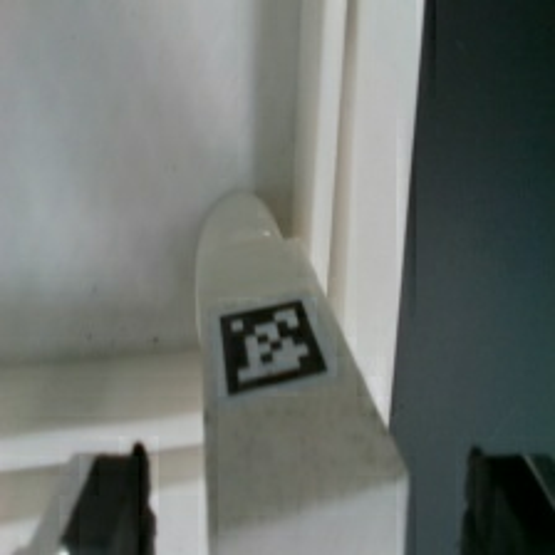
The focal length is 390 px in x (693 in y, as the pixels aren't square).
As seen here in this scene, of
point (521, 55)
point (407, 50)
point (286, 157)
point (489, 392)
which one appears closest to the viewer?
point (407, 50)

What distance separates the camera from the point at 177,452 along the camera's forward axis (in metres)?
0.126

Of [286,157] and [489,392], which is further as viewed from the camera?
[489,392]

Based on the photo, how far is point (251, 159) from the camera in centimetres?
13.5

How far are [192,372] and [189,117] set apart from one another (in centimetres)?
4.9

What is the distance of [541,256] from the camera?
7.27 inches

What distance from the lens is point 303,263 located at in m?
0.104

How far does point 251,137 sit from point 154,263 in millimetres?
41

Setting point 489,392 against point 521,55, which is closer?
point 521,55

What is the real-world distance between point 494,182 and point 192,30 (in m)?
0.130

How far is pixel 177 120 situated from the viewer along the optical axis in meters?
0.127

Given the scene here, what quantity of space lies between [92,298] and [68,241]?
0.013 metres

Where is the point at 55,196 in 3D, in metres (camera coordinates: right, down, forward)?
(-0.071, -0.013, 0.124)

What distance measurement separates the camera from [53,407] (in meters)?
0.123

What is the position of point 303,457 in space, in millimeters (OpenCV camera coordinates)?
(4, 17, 63)

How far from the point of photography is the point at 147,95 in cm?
12.4

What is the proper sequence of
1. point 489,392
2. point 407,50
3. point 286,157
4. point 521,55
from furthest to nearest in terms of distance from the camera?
point 489,392 → point 521,55 → point 286,157 → point 407,50

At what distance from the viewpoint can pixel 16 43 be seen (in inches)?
4.44

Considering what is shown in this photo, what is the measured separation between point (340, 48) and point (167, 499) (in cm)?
9.5

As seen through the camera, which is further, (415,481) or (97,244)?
(415,481)

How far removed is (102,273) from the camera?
0.132 metres

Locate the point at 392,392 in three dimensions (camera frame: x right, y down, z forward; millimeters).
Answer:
(51, 31, 180)

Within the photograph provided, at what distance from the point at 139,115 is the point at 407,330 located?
0.120 m
